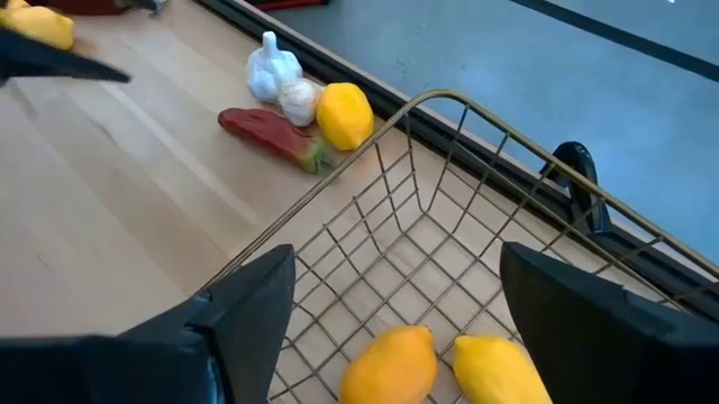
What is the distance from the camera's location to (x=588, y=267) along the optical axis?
0.951 feet

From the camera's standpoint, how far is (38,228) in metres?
0.364

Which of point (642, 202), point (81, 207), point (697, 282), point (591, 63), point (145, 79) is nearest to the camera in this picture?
point (697, 282)

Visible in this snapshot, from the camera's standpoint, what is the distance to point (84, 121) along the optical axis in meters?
0.413

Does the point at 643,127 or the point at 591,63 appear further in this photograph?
the point at 591,63

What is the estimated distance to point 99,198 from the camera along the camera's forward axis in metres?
0.369

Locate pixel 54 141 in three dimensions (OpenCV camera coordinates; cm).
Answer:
(-34.1, -6.5, 40.6)

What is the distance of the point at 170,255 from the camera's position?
0.336 m

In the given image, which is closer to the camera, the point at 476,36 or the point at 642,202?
the point at 642,202

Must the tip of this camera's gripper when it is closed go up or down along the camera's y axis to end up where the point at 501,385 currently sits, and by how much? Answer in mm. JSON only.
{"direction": "down", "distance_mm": 97}

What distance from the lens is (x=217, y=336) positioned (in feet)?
0.203

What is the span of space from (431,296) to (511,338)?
6.6 centimetres

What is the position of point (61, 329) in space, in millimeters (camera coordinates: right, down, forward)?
(-262, 114, 319)

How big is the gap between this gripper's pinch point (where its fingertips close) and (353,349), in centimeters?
20.3

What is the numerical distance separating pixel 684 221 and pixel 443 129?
1.235 meters

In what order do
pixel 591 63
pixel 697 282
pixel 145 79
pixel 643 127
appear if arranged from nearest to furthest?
pixel 697 282, pixel 145 79, pixel 643 127, pixel 591 63

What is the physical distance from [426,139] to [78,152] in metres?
0.375

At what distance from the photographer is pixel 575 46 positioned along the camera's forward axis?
1.456m

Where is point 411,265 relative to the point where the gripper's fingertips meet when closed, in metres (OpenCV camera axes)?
(0.035, 0.036, 0.200)

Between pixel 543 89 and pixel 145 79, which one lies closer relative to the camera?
pixel 145 79

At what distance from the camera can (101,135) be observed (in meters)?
0.402

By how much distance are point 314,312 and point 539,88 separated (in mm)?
1415

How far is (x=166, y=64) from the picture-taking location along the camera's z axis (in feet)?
1.423

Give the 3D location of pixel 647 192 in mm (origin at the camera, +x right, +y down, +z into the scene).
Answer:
(945, -26, 1183)

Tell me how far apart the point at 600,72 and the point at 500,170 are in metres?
1.421

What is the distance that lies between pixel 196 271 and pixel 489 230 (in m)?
0.261

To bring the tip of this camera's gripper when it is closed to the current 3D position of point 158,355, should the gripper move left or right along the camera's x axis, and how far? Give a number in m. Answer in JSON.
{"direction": "left", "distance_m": 0.037}
